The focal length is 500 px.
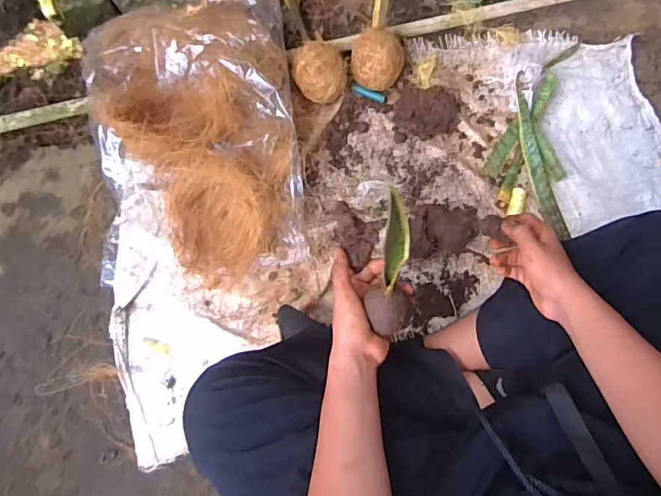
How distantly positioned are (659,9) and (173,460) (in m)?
1.092

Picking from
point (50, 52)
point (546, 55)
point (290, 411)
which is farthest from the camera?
point (50, 52)

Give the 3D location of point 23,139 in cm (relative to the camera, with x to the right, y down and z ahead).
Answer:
(-47.0, -16.6, 84.7)

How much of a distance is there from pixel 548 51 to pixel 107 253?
770 mm

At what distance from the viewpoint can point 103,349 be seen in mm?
752

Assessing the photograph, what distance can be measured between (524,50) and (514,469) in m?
0.664

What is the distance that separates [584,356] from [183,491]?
0.564 m

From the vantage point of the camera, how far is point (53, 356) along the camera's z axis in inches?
30.00

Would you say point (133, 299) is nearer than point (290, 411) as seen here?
No

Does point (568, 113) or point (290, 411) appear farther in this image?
point (568, 113)

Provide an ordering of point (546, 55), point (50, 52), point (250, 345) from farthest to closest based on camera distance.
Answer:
point (50, 52) > point (546, 55) > point (250, 345)

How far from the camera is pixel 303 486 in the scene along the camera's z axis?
1.547ft

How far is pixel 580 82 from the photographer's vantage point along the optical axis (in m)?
0.808

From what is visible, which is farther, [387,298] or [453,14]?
[453,14]

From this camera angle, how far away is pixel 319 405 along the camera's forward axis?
1.672 feet

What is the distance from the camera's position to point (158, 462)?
0.718 metres

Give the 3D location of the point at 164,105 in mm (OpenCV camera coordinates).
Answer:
(-233, -202, 756)

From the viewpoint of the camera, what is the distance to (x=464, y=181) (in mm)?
782

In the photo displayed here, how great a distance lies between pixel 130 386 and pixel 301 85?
0.509m

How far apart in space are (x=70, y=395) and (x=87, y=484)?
0.125 metres

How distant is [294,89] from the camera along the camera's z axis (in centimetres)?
80.0

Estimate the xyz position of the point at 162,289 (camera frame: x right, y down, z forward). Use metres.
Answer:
(-0.243, 0.062, 0.770)

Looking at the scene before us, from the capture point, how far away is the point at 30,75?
89.0cm
